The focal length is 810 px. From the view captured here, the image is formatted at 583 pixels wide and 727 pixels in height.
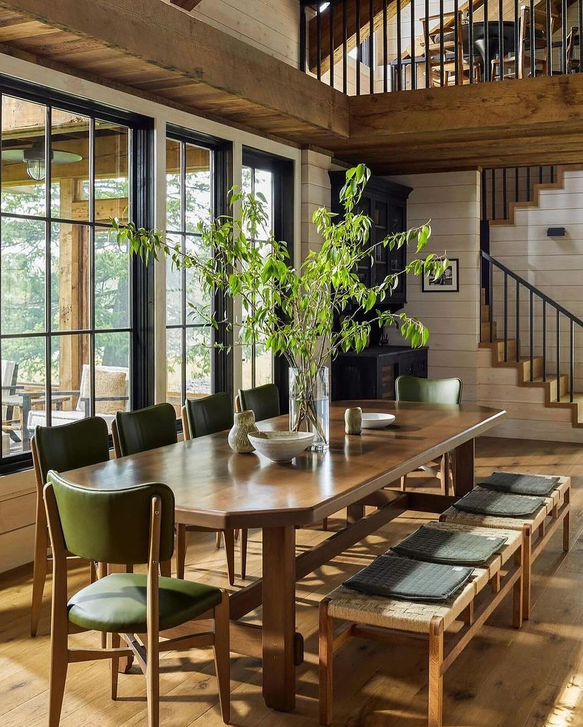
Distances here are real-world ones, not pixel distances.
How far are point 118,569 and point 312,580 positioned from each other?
1.24 metres

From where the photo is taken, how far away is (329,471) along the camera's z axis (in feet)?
9.97

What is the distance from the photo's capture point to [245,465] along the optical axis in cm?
317

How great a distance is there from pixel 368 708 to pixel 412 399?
113 inches

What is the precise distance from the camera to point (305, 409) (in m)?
3.40

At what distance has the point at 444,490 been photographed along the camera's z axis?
5.20 m

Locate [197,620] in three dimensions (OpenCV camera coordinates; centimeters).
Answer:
(-32, 89, 278)

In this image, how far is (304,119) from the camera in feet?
18.8

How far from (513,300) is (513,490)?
18.0ft

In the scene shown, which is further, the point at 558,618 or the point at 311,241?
the point at 311,241

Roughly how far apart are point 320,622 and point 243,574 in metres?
1.43

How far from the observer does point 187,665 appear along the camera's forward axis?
3102 millimetres

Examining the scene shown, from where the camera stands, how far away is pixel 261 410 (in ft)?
15.3

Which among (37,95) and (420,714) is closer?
(420,714)

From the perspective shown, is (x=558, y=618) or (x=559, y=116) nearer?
(x=558, y=618)

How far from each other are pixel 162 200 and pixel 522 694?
11.6ft

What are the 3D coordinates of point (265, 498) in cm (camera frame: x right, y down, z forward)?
(-8, 44, 261)

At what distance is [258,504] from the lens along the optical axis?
2.54 meters

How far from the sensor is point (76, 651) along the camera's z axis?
2.48 metres

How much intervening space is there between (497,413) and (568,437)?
3819 mm

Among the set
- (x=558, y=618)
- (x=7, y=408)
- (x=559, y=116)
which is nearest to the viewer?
(x=558, y=618)

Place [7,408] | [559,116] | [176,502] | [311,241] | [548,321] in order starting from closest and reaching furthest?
[176,502]
[7,408]
[559,116]
[311,241]
[548,321]

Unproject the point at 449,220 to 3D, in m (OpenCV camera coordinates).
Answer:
(1.61, -1.46, 8.23)
